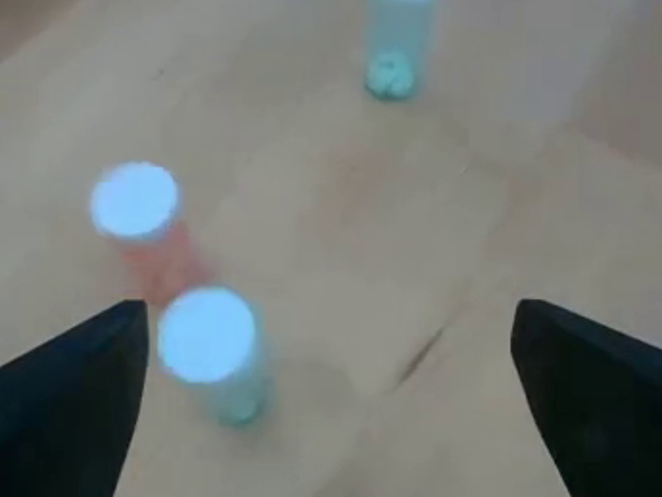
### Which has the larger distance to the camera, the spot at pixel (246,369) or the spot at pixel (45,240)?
spot at pixel (45,240)

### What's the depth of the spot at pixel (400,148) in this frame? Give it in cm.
26.5

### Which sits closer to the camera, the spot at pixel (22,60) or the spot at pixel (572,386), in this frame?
spot at pixel (572,386)

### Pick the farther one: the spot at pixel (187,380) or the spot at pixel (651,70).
spot at pixel (651,70)

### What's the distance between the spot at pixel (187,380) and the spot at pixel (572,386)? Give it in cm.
9.7

